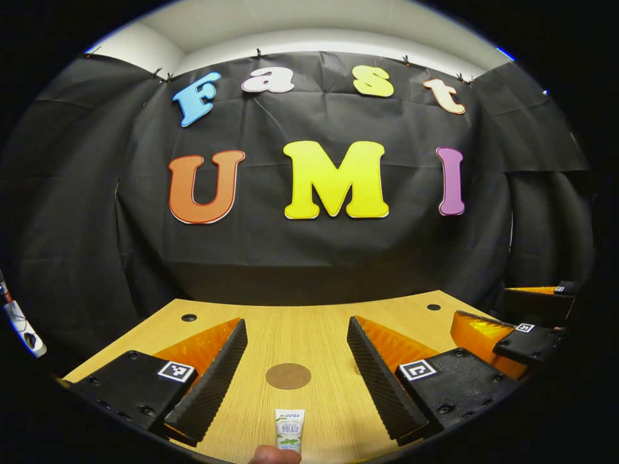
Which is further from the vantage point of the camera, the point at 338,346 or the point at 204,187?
the point at 204,187

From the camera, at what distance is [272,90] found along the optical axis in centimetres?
61.0

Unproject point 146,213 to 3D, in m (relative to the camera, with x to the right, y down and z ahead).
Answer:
(-0.561, -0.075, 0.539)

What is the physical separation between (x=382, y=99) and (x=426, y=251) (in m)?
0.688

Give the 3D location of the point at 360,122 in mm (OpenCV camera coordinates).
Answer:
(185, -448, 621)

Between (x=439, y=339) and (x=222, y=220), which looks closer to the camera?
(x=439, y=339)

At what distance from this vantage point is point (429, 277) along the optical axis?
629 millimetres

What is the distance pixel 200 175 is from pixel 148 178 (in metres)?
0.216

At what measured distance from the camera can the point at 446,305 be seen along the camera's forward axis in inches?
20.19

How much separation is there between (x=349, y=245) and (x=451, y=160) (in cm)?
55.4

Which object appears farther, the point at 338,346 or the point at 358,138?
the point at 358,138

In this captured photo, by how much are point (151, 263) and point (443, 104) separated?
1402 mm

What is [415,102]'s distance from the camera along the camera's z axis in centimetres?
61.5

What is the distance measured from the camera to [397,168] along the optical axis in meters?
0.622

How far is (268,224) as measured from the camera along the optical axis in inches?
23.97

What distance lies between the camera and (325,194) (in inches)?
24.41

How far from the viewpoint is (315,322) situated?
49.3 cm

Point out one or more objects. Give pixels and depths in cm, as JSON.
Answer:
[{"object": "desk", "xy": [315, 328], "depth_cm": 46.5}]
